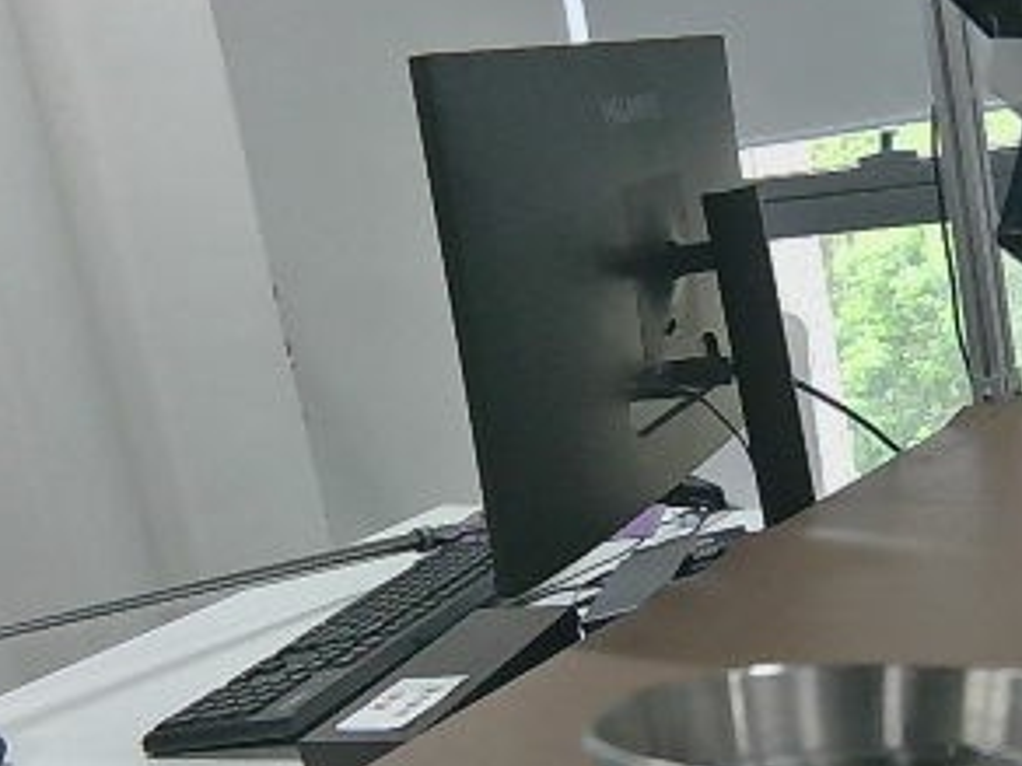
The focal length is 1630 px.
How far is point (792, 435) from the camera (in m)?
1.176
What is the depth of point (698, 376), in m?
1.214
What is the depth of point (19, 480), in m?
2.697
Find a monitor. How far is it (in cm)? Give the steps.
Position in the image: (614, 299)
Endpoints: (572, 45), (648, 501)
Span in the image = √((648 − 572)² + (501 − 45)²) = 462 px
True span ≈ 31.1 cm
Distance from the camera = focal length × true span / span in the image = 1630 × 31.1 / 462 = 109.7 cm
